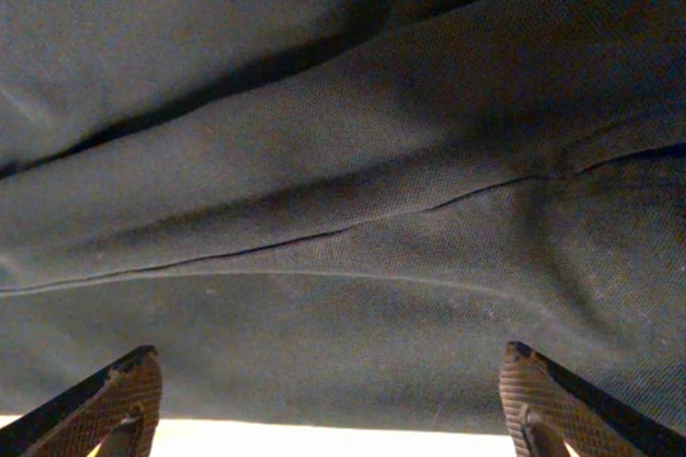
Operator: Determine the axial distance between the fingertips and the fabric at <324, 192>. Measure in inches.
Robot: About 2.6 inches, forward only.
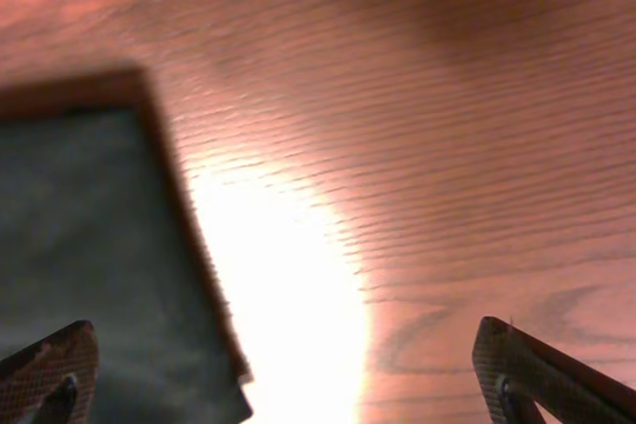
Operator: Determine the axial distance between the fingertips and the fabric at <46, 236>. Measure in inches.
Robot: About 3.9 inches, forward only.
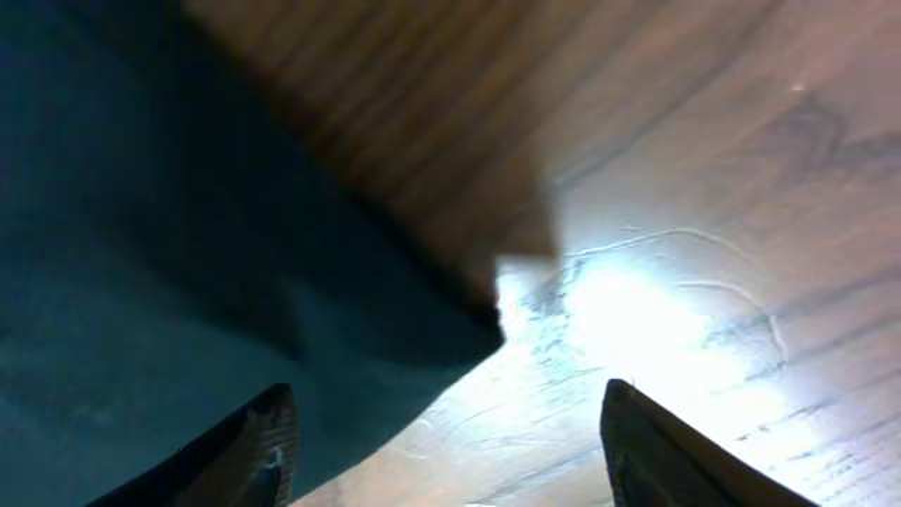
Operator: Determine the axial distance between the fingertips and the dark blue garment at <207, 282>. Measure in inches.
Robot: About 0.9 inches, forward only.
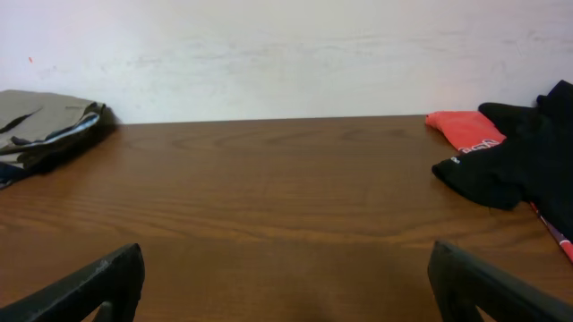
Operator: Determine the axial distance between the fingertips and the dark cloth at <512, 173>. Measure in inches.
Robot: About 9.6 inches, forward only.
